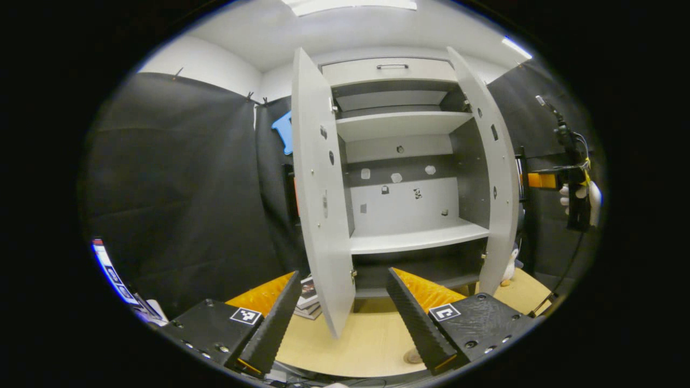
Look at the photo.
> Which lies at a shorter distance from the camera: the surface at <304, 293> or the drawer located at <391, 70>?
The drawer located at <391, 70>.
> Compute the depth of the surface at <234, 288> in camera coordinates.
Roughly 69.2 centimetres.
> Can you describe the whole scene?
A pale grey cabinet with its two doors swung open stands on a light wooden surface, with mostly bare shelves and several small stickers or marks inside. Black gripper fingers with orange parts reach in from the bottom of the view. Dark sheets hang around the walls, and there are lights on the ceiling.
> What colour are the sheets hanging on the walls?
Black
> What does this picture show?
A wide-angle view from a gripper shows a pale grey cabinet with both doors open, standing on a light wooden surface.
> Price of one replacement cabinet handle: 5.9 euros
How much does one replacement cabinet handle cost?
One replacement cabinet handle costs 5.9 euros.
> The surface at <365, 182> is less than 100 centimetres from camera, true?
Yes.
